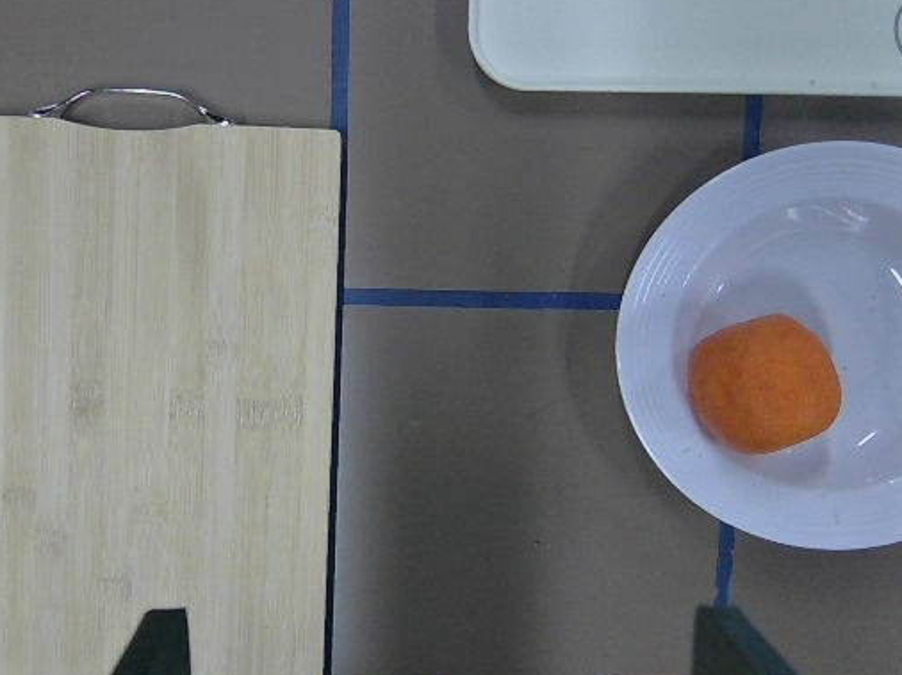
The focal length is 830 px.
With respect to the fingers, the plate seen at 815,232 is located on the right.
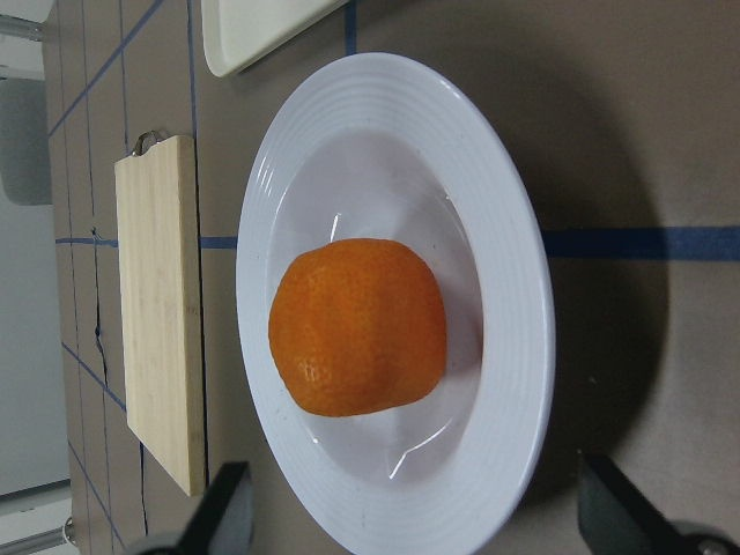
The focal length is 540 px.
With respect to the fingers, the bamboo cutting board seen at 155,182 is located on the left.
